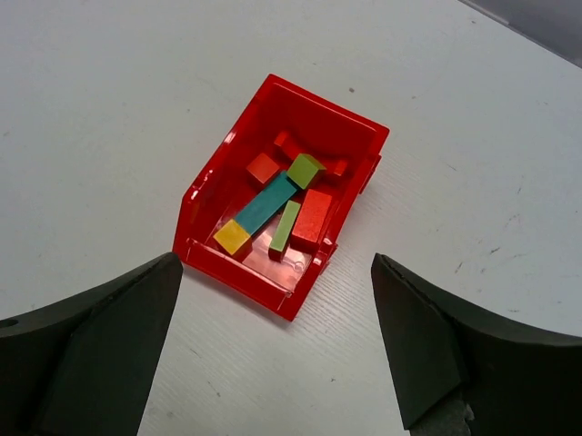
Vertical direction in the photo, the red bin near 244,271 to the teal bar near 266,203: up.
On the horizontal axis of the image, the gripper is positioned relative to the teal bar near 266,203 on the right.
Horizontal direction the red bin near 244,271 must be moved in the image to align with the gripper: right.
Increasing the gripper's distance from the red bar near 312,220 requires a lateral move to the left.
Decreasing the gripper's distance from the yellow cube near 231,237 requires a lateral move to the left.
